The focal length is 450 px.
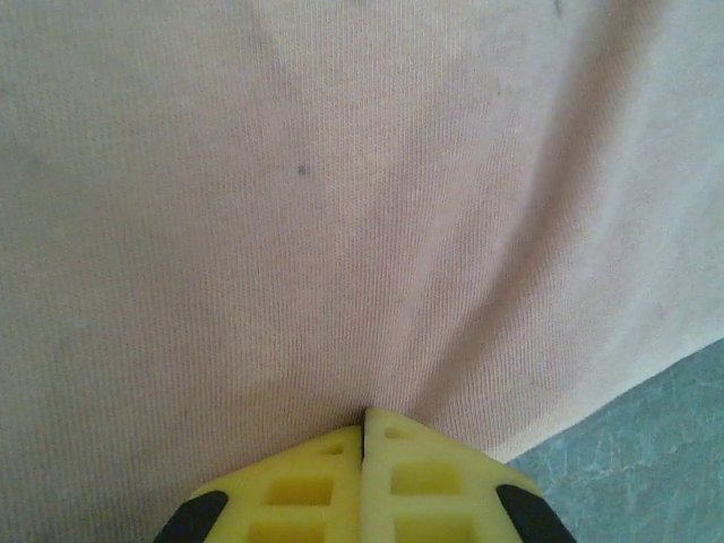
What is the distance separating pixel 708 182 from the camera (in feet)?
0.45

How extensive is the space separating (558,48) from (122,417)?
12.6 centimetres

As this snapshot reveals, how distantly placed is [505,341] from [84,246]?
94 millimetres

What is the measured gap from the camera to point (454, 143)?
10.1cm

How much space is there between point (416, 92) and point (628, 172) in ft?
0.23

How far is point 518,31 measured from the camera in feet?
0.34

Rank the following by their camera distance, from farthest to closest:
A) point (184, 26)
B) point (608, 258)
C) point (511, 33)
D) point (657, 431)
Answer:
1. point (657, 431)
2. point (608, 258)
3. point (511, 33)
4. point (184, 26)

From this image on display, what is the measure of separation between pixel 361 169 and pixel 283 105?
0.02m

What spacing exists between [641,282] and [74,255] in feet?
0.48

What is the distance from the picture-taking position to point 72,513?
7.7 centimetres

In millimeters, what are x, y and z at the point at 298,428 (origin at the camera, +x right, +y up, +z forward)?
(-12, -32, 91)

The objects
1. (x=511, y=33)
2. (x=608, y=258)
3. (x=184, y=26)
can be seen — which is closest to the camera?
(x=184, y=26)

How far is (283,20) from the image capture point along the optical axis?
0.08m

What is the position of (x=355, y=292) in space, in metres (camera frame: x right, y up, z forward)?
(0.000, -0.004, 0.095)

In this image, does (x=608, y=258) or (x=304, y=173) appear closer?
(x=304, y=173)

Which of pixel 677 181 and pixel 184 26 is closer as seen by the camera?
pixel 184 26

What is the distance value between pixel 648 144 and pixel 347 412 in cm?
11.4

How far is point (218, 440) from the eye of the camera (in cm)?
8.6

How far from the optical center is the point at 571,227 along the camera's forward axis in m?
0.12

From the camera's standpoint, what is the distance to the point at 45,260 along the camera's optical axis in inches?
2.83

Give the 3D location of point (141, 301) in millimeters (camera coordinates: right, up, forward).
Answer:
(-39, -5, 80)

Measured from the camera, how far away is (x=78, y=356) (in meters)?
0.08

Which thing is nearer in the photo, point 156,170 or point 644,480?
point 156,170
